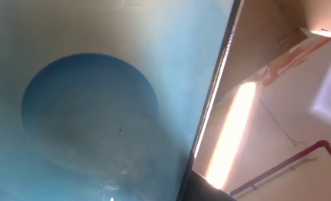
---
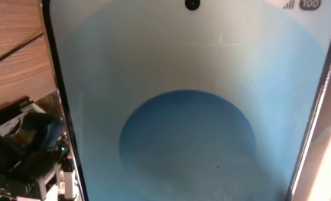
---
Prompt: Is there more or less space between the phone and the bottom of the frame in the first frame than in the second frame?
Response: More.

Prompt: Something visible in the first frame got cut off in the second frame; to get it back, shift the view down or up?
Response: Down.

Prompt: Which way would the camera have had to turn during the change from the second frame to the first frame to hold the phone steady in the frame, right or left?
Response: Left.

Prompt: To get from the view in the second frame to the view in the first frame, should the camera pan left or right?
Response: Right.

